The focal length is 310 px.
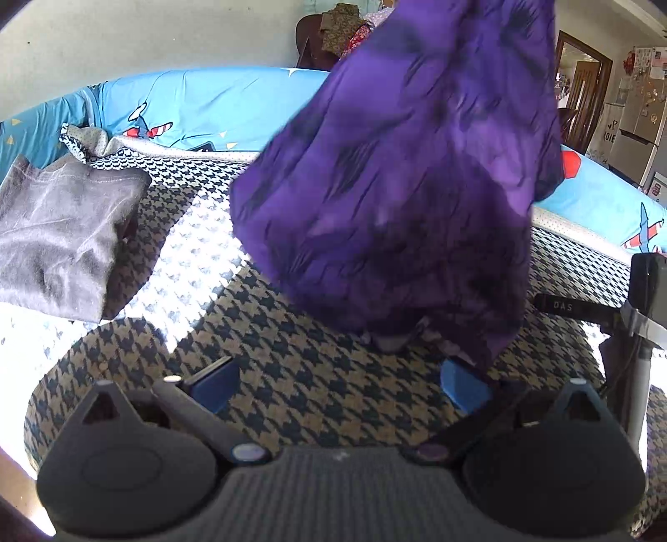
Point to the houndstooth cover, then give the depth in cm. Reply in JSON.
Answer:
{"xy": [292, 400], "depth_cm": 20.0}

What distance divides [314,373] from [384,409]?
0.185 feet

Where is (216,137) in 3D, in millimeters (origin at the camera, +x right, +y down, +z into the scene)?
(-220, -268, 475)

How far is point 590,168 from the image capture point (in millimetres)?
447

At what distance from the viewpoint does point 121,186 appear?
250mm

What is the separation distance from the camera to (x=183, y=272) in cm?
27.5

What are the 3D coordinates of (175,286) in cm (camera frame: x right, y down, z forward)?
(-15.3, -0.2, 26.1)

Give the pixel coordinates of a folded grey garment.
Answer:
(63, 238)

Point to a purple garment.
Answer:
(400,167)

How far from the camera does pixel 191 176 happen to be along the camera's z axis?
1.390 feet

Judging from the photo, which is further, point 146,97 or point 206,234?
point 146,97

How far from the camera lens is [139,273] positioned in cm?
26.2

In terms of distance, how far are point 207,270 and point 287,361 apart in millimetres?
130

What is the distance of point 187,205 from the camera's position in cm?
36.4

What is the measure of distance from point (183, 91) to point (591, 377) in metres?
0.772

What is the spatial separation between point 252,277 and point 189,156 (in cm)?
34.8

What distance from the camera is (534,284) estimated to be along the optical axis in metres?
0.349

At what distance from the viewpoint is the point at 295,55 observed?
1.260 m

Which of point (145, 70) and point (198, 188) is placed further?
point (145, 70)

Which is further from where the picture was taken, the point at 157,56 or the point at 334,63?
the point at 334,63
